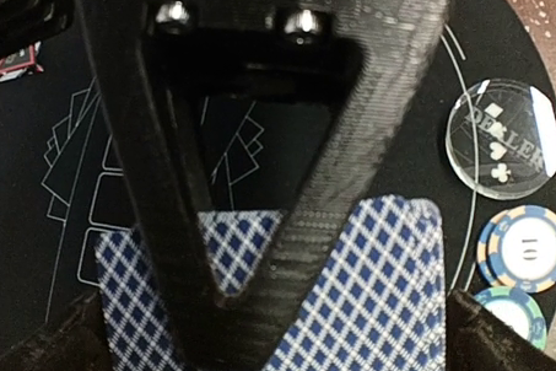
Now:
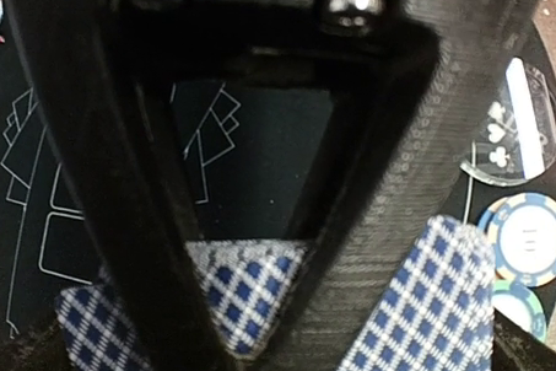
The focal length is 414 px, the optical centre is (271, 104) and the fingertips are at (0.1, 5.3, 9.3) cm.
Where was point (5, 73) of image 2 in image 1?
[45, 99]
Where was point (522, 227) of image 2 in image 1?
[522, 237]
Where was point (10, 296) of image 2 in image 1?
[49, 303]
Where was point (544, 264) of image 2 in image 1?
[543, 271]
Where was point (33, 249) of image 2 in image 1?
[72, 261]
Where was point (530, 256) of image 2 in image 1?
[530, 263]
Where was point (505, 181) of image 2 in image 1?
[506, 195]
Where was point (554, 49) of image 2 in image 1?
[554, 70]
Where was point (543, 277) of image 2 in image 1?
[542, 283]
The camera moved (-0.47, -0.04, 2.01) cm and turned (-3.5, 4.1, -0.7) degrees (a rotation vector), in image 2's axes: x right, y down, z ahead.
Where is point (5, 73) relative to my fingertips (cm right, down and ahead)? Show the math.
In image 1: (45, 99)
Lens distortion: too large to triangulate
Depth ≈ 25.6 cm
Right of the camera ≈ -19.2 cm
Down from the camera ≈ -2.3 cm
From the fingertips = (right, down, depth) − fingertips = (-19.2, -2.3, 25.6) − (0.1, 5.3, 9.3) = (-19.3, -7.6, 16.3) cm
Between the fingers? no
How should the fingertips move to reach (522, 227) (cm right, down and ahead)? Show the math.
In image 1: (522, 237)
Lens distortion: large, but it mostly cancels out here
Corrected for the turn = (522, 237) rotated by (3.5, -4.1, 0.7) degrees = (478, 208)
Parallax in x = 478 − 522 = -44 px
Pixels from centre = 478 − 271 = 207 px
Depth = (focal length × move right − pixels from centre × move ahead) ÷ parallax = (414 × (-0.47) − 207 × 2.01) ÷ (-44) = (-194.58 − 416.07) ÷ (-44) = -610.65 ÷ (-44) = 13.9 cm
Right of the camera ≈ 10.0 cm
Down from the camera ≈ 4.9 cm
From the fingertips = (right, down, depth) − fingertips = (10.0, 4.9, 13.9) − (0.1, 5.3, 9.3) = (9.9, -0.4, 4.6) cm
Between the fingers? no
